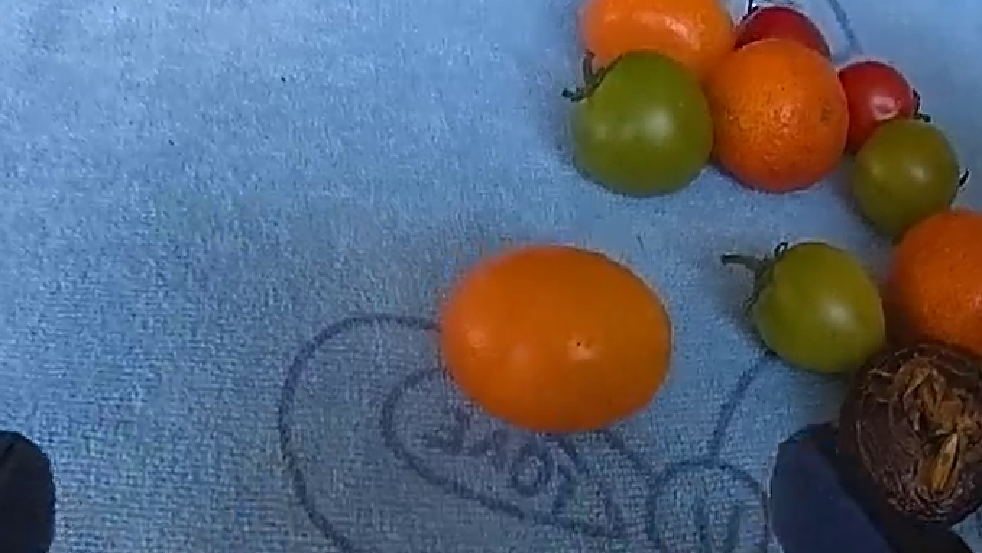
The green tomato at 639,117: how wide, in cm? 3.4
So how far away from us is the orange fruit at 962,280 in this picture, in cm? 17.0
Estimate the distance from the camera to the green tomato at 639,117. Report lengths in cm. 20.4
